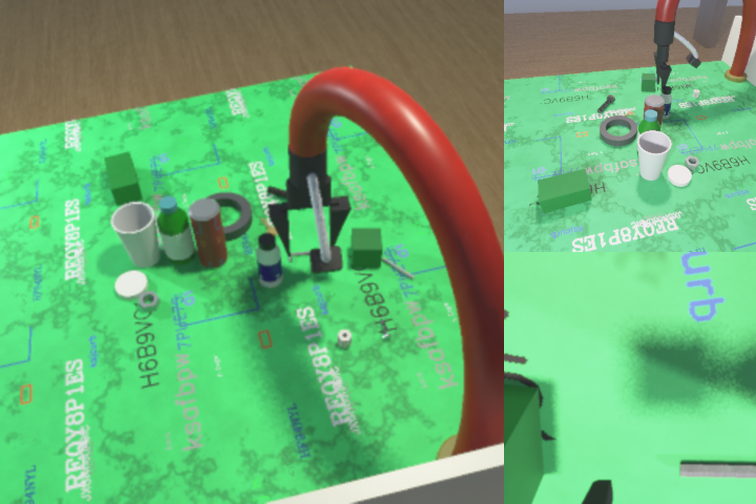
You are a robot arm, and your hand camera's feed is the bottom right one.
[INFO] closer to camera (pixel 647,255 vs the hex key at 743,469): pixel 647,255
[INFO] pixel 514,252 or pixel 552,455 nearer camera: pixel 514,252
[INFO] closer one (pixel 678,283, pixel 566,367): pixel 678,283
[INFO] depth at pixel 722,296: 0.15 metres
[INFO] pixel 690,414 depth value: 0.17 metres
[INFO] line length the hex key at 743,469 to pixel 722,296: 0.08 metres
